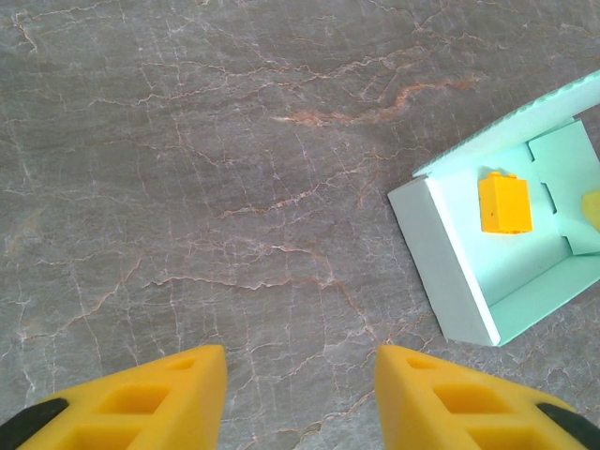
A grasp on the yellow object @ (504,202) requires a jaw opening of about 36 mm.
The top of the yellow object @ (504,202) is 17 mm above the table.
